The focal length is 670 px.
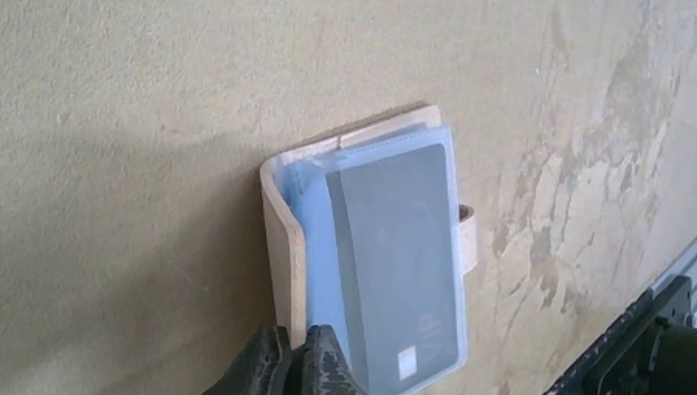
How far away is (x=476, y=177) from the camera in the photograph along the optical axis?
28.8 cm

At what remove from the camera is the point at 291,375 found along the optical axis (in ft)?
0.373

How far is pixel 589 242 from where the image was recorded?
1.303 ft

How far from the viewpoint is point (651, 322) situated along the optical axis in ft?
1.554

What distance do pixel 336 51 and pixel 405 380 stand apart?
117 millimetres

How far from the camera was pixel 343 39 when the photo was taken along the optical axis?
0.704 ft

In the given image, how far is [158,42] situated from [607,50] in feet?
0.987

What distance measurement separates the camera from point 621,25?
401 millimetres

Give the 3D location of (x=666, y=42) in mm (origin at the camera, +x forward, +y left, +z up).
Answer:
(470, -220, 107)

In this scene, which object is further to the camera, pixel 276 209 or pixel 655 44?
pixel 655 44

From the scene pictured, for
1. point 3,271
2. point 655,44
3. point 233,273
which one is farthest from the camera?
point 655,44

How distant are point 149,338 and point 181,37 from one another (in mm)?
77

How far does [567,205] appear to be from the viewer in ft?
1.203

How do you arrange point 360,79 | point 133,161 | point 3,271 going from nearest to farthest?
point 3,271 < point 133,161 < point 360,79

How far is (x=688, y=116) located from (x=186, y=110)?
0.476 m

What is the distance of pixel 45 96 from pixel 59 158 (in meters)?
0.014

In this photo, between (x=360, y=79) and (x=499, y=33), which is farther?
(x=499, y=33)

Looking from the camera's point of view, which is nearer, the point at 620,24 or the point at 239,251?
the point at 239,251

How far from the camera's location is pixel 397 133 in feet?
0.790

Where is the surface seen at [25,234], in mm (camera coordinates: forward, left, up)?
(142, 70, -8)

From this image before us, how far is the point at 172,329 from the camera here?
17.3cm

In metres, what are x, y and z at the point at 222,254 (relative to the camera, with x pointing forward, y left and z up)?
(0.184, 0.035, -0.016)

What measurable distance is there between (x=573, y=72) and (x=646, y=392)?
0.240 meters
